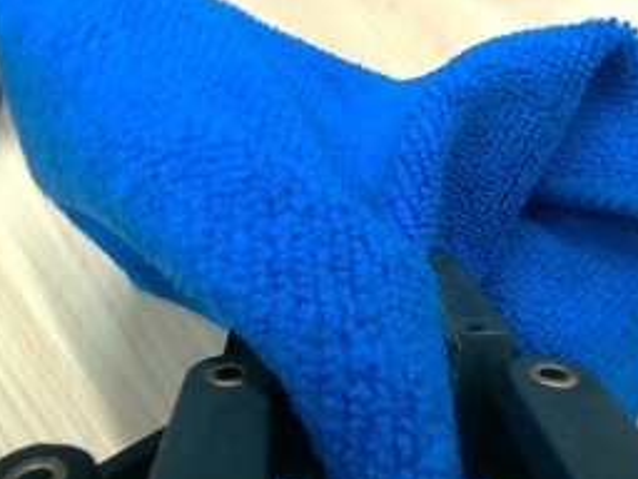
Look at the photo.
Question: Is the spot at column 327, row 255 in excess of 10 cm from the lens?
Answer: No.

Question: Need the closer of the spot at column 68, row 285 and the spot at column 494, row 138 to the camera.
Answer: spot at column 494, row 138

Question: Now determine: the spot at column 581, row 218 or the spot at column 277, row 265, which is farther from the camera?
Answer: spot at column 581, row 218

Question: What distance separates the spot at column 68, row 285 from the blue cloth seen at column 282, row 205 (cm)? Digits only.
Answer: 12.5

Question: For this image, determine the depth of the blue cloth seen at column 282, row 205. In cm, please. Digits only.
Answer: 7.3

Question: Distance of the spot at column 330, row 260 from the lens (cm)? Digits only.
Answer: 7.0

